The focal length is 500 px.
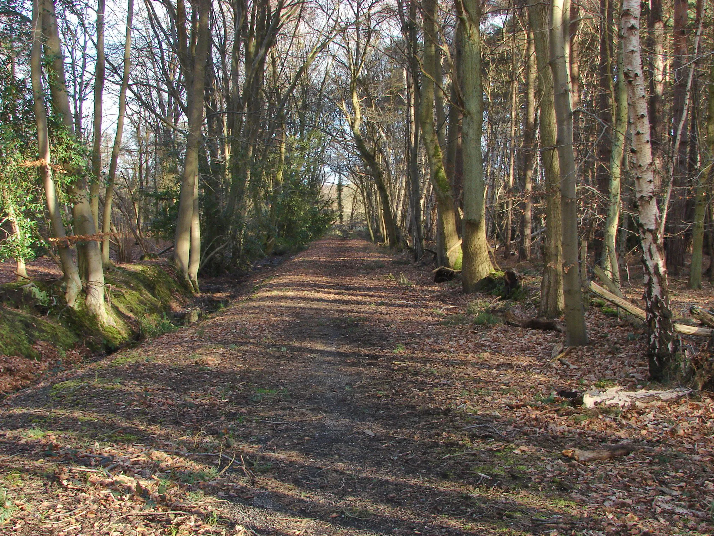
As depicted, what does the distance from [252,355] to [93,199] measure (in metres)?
7.41

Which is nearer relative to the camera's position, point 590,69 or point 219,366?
point 219,366

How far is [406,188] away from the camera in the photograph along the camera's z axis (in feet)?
107

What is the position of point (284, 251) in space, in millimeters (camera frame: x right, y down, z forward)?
(-4790, -1070, 33392)

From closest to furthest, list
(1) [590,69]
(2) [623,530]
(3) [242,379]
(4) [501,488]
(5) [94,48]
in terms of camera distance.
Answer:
1. (2) [623,530]
2. (4) [501,488]
3. (3) [242,379]
4. (5) [94,48]
5. (1) [590,69]

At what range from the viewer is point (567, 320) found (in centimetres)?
768

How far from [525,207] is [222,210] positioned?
38.5 feet

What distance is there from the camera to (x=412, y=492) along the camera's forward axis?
13.2ft

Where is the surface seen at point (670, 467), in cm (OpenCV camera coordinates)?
(260, 166, 416)

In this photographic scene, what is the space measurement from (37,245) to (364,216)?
60.9 m

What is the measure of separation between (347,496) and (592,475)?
204 cm

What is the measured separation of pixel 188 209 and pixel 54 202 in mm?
6282

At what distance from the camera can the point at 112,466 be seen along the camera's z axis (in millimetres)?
4198

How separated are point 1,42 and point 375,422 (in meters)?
10.2

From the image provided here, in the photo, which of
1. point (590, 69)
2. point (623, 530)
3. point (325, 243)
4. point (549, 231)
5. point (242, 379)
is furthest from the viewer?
point (325, 243)

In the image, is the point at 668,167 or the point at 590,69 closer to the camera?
the point at 668,167

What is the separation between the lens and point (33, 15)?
9861mm

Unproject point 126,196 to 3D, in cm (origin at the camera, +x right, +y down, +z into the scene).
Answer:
(-1195, -371, 2609)

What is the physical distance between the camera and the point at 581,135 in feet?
44.5

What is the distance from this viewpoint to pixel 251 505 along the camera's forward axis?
3.86 metres

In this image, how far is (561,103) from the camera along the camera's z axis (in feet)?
23.2

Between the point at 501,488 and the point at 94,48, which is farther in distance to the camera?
the point at 94,48

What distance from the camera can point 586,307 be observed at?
9601 millimetres
